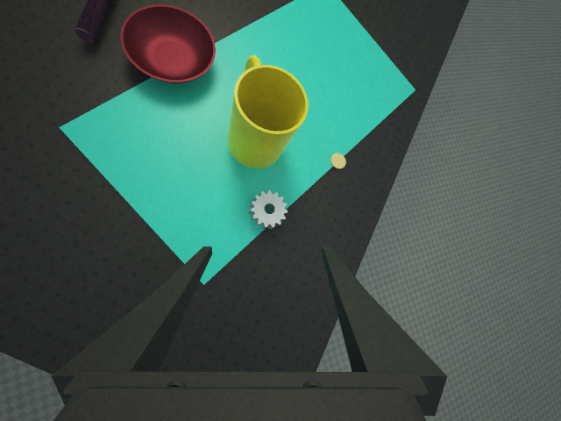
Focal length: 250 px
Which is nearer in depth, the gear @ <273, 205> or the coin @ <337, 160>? the gear
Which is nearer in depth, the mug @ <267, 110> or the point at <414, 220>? the mug @ <267, 110>
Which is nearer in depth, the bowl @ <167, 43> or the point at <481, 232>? the bowl @ <167, 43>
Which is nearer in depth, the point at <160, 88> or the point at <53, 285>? the point at <53, 285>
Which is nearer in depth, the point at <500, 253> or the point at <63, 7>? the point at <63, 7>
